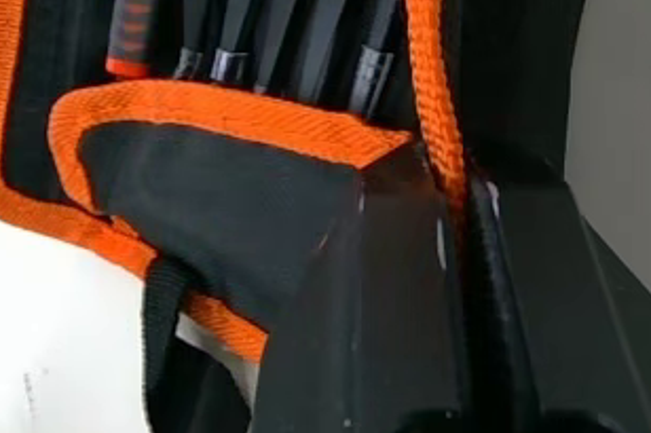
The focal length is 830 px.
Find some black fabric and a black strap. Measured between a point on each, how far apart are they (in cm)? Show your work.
Black fabric: pixel (246, 210), depth: about 15.2 cm
Black strap: pixel (195, 404), depth: about 16.4 cm
Gap in the image plane: about 4.2 cm
Depth gap = 16.4 - 15.2 = 1.2 cm
Straight-line distance = sqrt(gap in the image plane^2 + depth gap^2) = sqrt(4.2^2 + 1.2^2) = 4.4 cm
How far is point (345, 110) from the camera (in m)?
0.141
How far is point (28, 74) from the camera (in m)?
0.191
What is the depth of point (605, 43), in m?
0.124
